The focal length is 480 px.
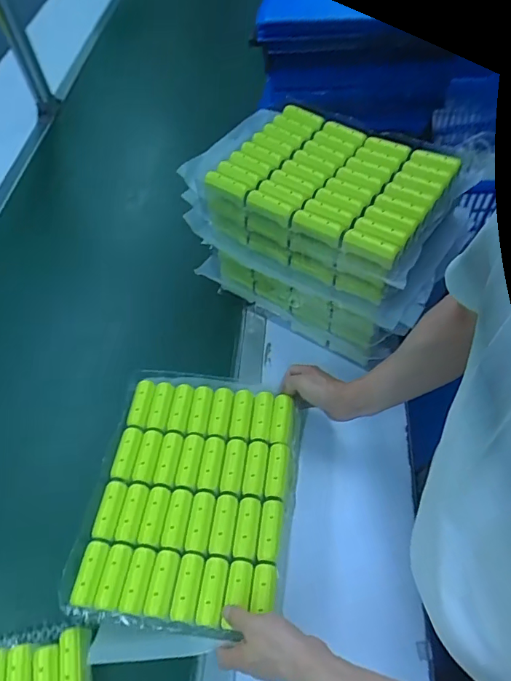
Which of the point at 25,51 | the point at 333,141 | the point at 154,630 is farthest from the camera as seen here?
the point at 25,51

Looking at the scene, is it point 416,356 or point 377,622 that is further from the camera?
point 377,622

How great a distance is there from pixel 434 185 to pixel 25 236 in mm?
1080

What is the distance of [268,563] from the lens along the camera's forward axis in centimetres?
61.2

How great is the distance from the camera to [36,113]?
1415 millimetres

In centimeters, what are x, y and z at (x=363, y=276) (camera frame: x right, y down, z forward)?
(15.6, -9.2, 69.0)

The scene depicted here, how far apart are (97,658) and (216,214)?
0.632 metres

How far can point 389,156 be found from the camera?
772 millimetres

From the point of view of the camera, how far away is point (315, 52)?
93.2 cm

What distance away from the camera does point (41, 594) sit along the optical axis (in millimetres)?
937

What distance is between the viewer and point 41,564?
945 mm

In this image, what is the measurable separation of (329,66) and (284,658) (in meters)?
0.977

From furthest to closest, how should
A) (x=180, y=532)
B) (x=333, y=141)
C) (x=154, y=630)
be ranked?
(x=333, y=141)
(x=180, y=532)
(x=154, y=630)

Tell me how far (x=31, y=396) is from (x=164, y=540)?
69.9 cm

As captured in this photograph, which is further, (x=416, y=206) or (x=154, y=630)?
(x=416, y=206)

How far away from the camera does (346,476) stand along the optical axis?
77.0 cm

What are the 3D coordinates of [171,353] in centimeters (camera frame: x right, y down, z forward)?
(-24.4, 3.9, 138.9)

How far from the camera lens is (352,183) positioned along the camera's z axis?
0.733 meters

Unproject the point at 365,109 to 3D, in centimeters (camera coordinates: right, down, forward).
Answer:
(20.9, -43.8, 90.7)

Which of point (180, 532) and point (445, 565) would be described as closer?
point (445, 565)

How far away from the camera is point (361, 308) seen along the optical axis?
2.400 ft

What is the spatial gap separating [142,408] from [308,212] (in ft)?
1.269

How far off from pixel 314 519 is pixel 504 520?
18.14 inches
